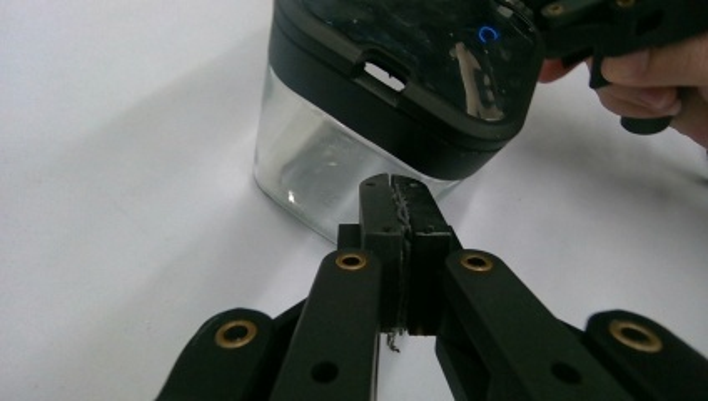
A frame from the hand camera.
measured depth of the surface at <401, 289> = 3 inches
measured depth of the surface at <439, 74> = 4 inches
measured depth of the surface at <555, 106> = 11 inches
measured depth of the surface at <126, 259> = 5 inches
